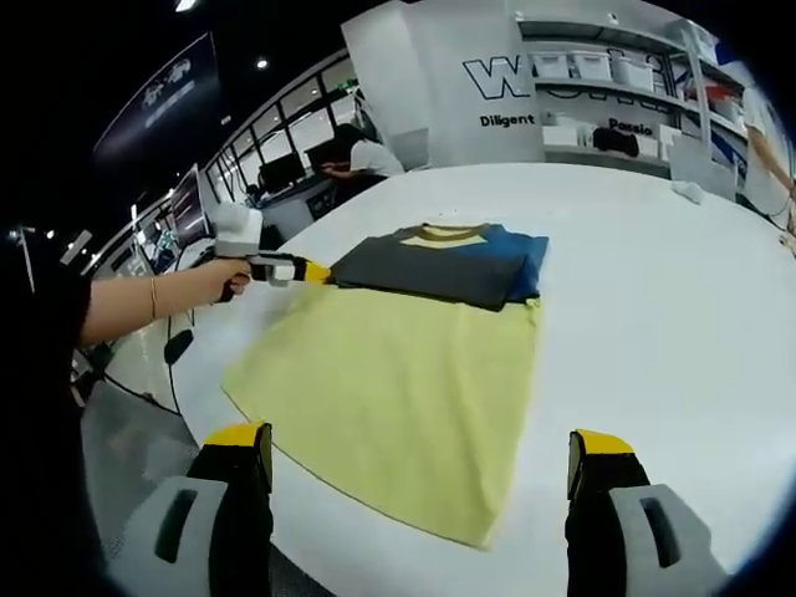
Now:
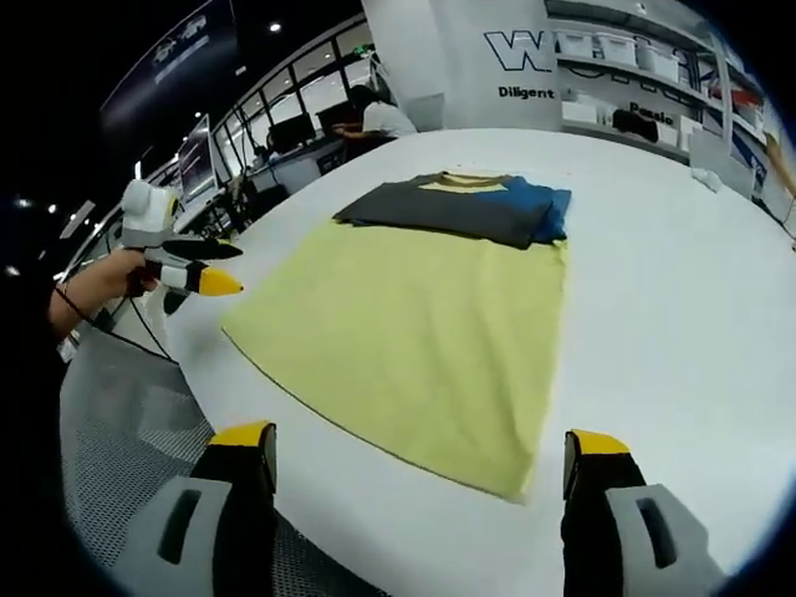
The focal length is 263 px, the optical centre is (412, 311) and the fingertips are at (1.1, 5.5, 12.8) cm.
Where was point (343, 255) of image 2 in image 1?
[330, 320]
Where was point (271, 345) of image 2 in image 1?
[267, 406]
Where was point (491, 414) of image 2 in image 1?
[461, 474]
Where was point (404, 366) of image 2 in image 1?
[384, 431]
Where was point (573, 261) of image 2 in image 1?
[545, 320]
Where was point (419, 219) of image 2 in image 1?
[400, 282]
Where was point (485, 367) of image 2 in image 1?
[456, 433]
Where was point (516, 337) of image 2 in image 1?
[486, 404]
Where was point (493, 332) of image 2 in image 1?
[464, 401]
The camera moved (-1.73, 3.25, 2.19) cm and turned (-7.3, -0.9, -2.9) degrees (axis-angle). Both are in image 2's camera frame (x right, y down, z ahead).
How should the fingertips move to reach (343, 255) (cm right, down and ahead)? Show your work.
In image 1: (330, 320)
Lens distortion: too large to triangulate
Depth by eye ≈ 31.4 cm
Right of the camera ≈ -8.5 cm
Down from the camera ≈ -7.0 cm
Offset = (right, down, depth) − fingertips = (-8.5, -7.0, 31.4) − (1.1, 5.5, 12.8) = (-9.6, -12.5, 18.6) cm
Between the fingers? no
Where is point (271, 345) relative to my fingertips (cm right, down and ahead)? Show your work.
In image 1: (267, 406)
Lens distortion: too large to triangulate
Depth by eye ≈ 23.2 cm
Right of the camera ≈ -13.9 cm
Down from the camera ≈ 3.3 cm
Offset = (right, down, depth) − fingertips = (-13.9, 3.3, 23.2) − (1.1, 5.5, 12.8) = (-15.0, -2.2, 10.4) cm
Between the fingers? no
